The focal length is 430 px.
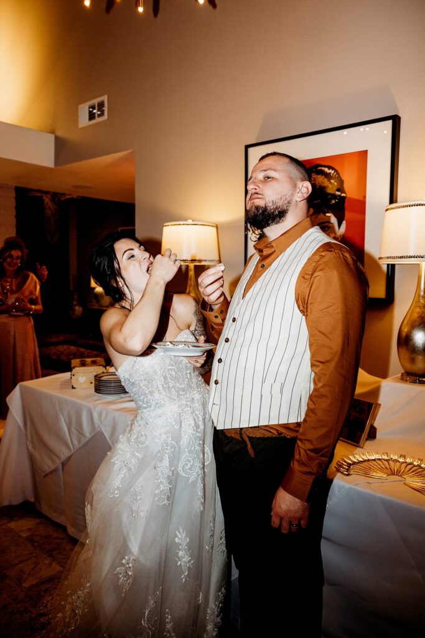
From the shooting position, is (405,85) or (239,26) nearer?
(405,85)

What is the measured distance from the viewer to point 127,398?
8.10 ft

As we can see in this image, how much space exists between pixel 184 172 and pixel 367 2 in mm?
1623

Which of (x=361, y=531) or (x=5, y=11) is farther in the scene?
(x=5, y=11)

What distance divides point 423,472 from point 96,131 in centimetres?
392

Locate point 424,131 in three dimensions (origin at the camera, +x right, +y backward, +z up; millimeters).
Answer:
(1078, -2209, 953)

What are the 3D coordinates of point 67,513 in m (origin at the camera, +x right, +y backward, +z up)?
(-0.83, -2.49, -1.12)

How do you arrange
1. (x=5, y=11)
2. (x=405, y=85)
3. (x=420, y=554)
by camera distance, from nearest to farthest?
(x=420, y=554)
(x=405, y=85)
(x=5, y=11)

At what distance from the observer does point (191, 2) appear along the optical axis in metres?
3.27

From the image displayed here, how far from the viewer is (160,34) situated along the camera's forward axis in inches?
137

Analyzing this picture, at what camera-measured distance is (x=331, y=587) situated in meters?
1.48

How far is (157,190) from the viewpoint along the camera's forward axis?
12.0 feet

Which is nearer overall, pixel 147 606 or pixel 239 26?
pixel 147 606

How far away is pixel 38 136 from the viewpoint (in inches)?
177

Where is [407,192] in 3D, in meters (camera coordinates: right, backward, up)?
(1.03, -2.28, 0.66)

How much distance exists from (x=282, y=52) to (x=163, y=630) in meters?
3.09

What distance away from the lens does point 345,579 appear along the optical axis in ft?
4.74

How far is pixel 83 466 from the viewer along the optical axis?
7.89 ft

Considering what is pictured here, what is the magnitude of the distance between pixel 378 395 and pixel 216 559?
0.99 meters

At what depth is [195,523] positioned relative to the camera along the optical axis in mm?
1594

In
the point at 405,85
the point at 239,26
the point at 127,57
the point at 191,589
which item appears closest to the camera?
the point at 191,589

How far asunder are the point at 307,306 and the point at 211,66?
2.62 m

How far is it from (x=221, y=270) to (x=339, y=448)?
2.83 ft
